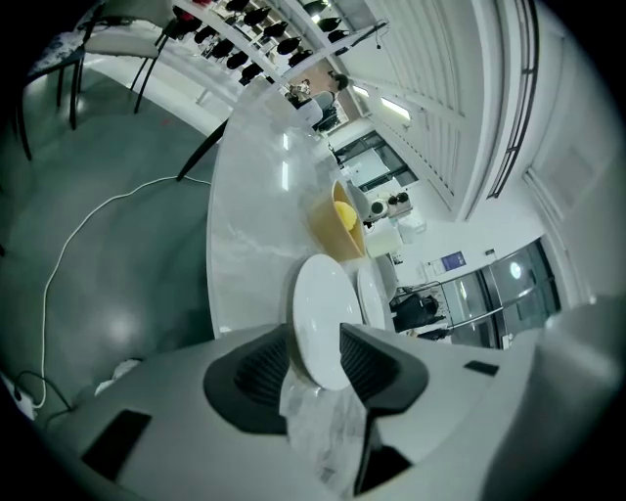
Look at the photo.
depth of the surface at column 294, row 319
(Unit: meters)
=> approximately 0.119 m
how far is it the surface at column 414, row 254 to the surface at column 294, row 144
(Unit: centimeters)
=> approximately 314.4 cm
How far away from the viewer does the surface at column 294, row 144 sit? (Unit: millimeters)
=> approximately 289 mm
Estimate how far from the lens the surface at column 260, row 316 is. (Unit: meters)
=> approximately 0.092 m
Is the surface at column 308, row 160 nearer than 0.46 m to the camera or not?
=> yes
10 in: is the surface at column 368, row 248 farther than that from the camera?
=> yes
